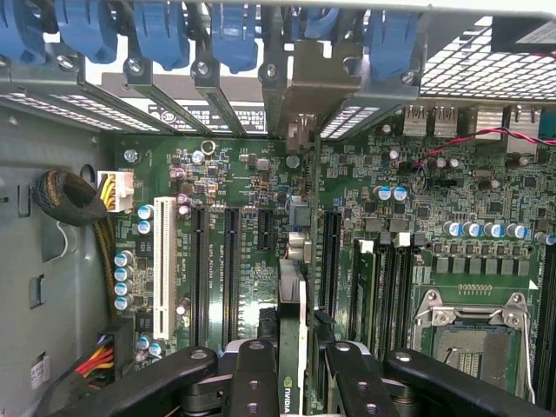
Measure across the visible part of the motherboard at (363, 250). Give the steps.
Actual size ≈ 27.3 cm
Opposite edges: (116, 230), (544, 265)
Size in the image = √((544 - 116)² + (265 - 230)²) = 429 px
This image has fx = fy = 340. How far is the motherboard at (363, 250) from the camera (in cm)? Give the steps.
Distance from the camera = focal length · actual size / size in the image = 340 · 27.3 / 429 = 21.6 cm
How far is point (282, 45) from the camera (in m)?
0.099
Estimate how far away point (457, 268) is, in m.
0.213
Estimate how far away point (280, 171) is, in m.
0.213
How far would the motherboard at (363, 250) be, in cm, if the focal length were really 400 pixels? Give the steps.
Distance from the camera = focal length · actual size / size in the image = 400 · 27.3 / 429 = 25.5 cm
